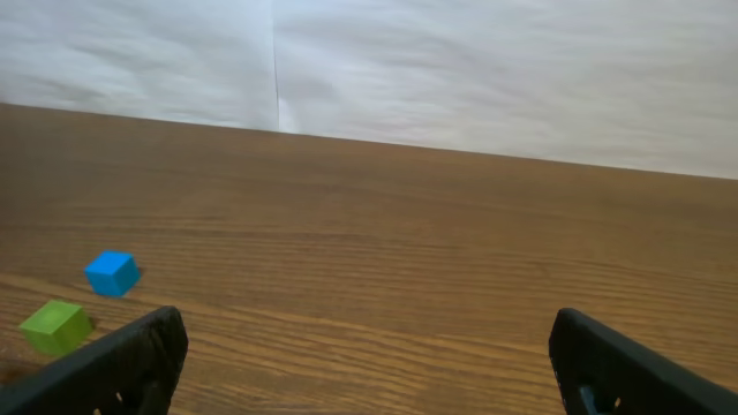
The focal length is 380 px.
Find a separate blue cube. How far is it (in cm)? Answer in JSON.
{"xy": [113, 274], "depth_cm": 31.3}
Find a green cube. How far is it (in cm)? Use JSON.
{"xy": [58, 327], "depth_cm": 25.9}
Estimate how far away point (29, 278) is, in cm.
33.6
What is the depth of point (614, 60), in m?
0.52
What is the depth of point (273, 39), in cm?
57.1
